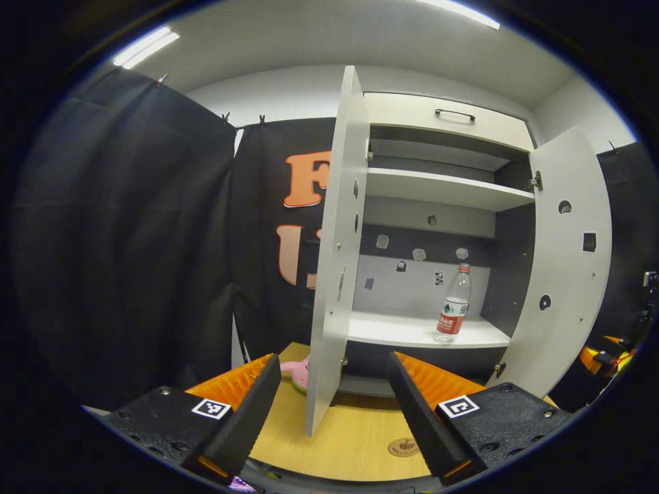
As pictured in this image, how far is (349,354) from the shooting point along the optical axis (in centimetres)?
61.7

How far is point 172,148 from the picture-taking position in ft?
2.10

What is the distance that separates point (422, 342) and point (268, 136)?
1.29m

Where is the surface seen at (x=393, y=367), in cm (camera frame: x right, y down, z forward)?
(4.5, 9.6, 12.8)

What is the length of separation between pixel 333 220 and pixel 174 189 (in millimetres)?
790

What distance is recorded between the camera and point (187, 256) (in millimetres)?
759

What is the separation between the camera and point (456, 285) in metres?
0.46

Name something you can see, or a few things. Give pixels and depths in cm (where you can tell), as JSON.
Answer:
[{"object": "dark handle", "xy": [454, 114], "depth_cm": 43.2}, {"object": "white cabinet", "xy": [444, 189], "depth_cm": 52.6}, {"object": "clear plastic water bottle", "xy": [454, 305]}]

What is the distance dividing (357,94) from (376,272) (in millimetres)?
624

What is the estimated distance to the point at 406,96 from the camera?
0.47 m

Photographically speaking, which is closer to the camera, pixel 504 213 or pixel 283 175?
pixel 504 213

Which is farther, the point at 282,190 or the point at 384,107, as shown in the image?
the point at 282,190

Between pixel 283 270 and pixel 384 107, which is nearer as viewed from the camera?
pixel 384 107

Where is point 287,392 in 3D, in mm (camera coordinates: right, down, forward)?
(-144, 551, 576)

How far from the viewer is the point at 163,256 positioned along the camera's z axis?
2.104 ft

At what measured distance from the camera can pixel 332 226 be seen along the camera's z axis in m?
0.25

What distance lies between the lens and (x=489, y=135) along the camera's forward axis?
0.41 meters

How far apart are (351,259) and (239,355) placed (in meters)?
1.06
